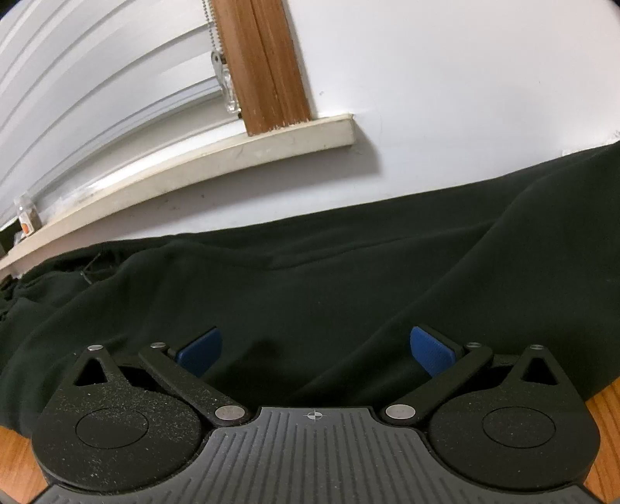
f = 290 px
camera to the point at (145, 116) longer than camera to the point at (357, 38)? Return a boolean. True
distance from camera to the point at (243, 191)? 29.4 centimeters
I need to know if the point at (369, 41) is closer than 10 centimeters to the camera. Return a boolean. False
